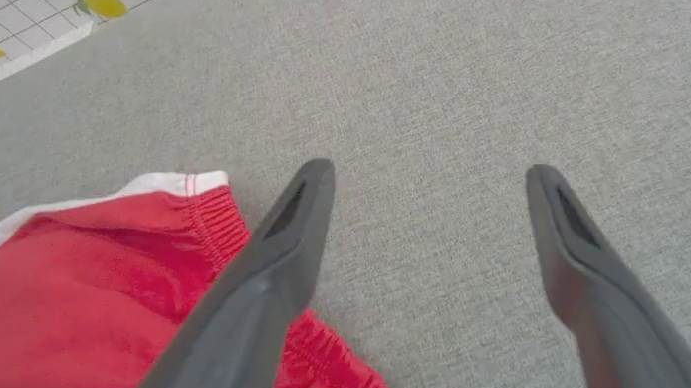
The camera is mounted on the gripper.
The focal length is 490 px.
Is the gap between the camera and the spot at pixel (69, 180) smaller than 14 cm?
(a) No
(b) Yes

a

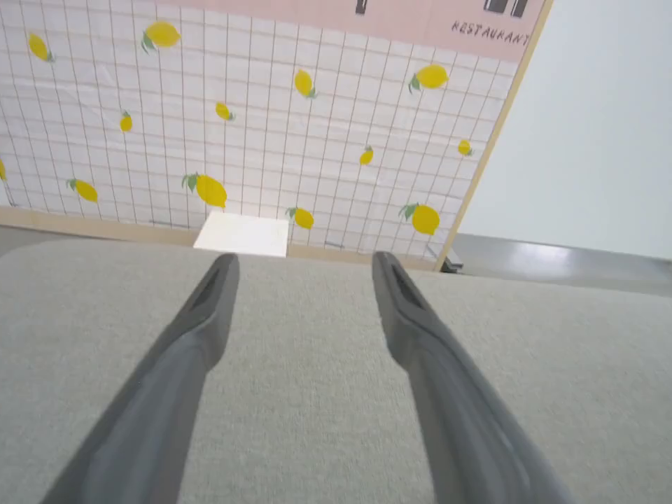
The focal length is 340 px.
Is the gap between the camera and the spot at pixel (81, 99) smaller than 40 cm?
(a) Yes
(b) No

b

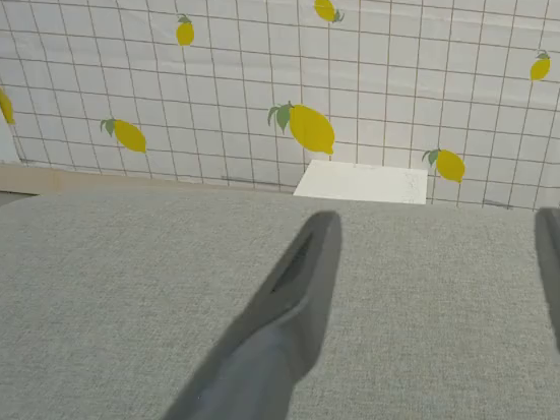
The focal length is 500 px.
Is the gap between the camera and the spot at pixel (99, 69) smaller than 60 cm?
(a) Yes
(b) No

b

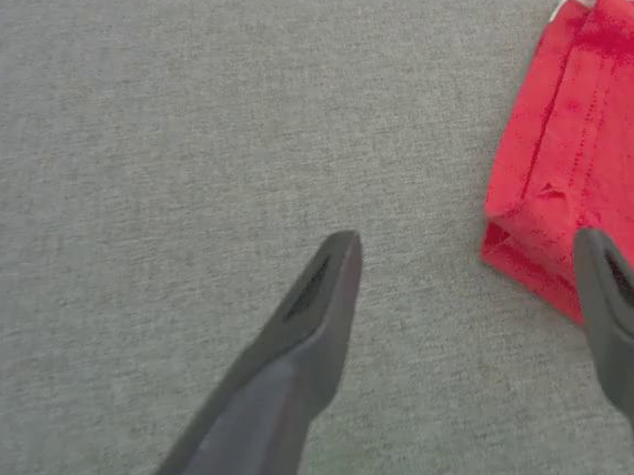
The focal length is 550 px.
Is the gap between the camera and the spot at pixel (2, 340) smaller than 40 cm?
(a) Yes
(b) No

a

